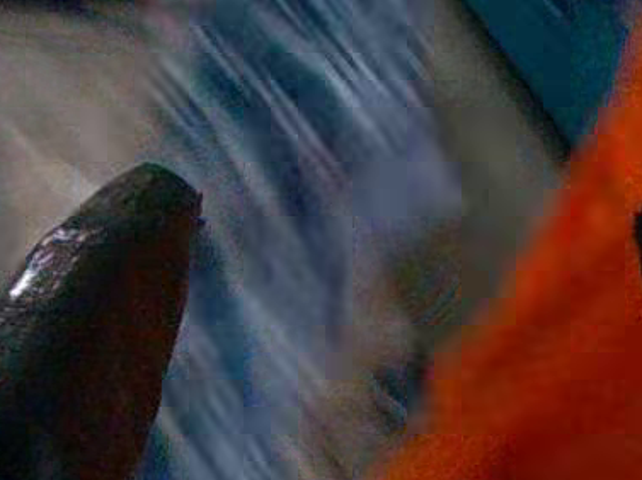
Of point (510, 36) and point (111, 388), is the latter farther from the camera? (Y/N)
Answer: N
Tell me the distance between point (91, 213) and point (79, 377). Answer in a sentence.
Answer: The distance of point (91, 213) from point (79, 377) is about 0.9 inches.
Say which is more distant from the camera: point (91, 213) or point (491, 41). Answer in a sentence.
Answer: Of point (91, 213) and point (491, 41), the more distant from the viewpoint is point (491, 41).
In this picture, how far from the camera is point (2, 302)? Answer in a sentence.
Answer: Point (2, 302) is at a depth of 2.7 inches.
